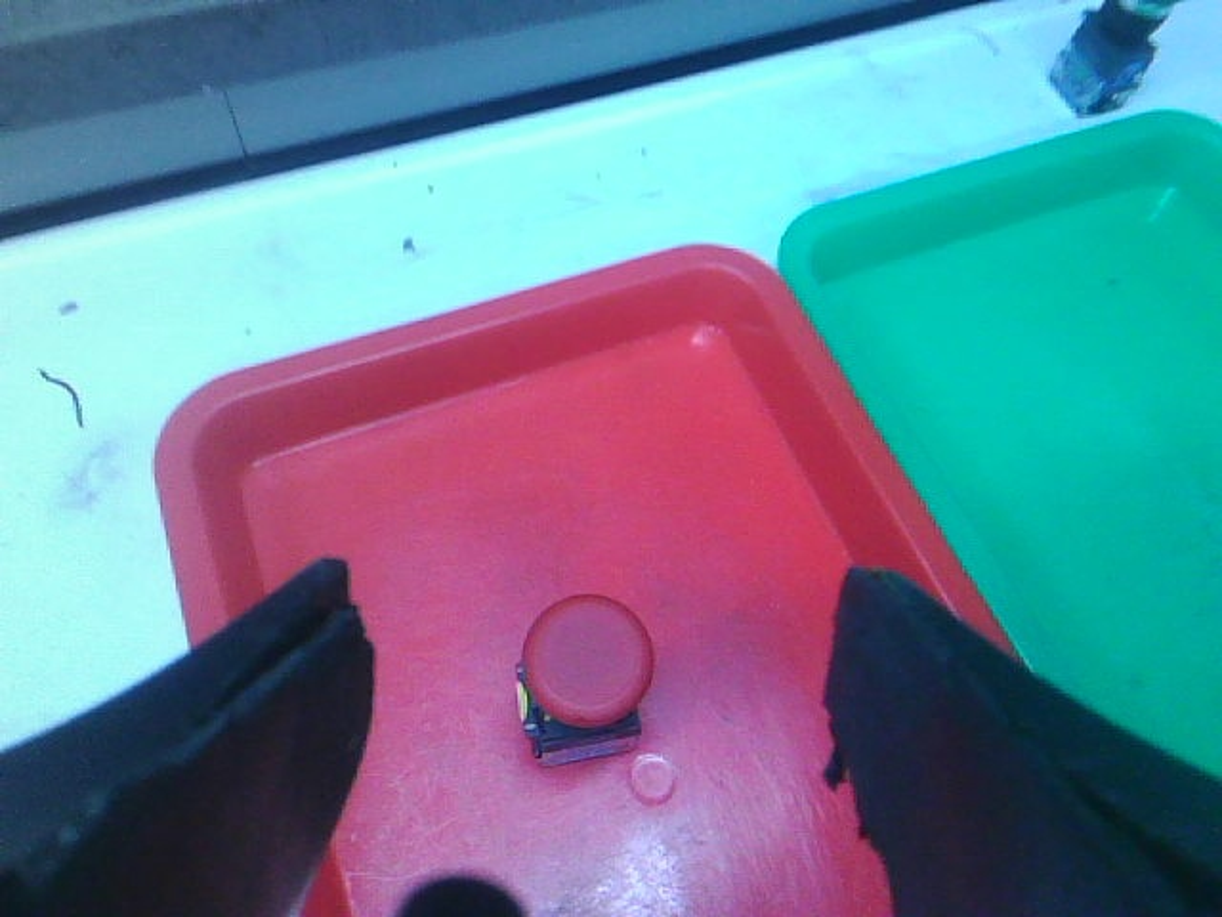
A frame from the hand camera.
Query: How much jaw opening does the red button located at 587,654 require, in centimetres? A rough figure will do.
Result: 4 centimetres
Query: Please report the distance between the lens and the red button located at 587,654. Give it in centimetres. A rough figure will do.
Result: 27 centimetres
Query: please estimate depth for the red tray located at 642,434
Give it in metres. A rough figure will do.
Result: 0.39 metres
